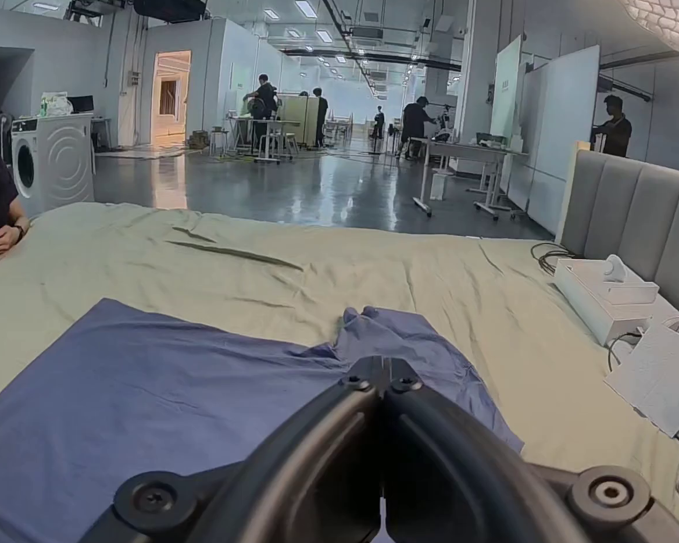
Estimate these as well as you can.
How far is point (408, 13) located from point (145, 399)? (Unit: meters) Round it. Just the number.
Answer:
8.18
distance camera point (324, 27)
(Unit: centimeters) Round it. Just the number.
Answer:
615
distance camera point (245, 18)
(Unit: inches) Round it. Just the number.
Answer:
239
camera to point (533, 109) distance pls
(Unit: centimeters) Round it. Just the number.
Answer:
311
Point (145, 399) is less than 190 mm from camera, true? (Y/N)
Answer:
N.
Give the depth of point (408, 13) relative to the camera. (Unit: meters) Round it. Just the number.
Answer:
5.76
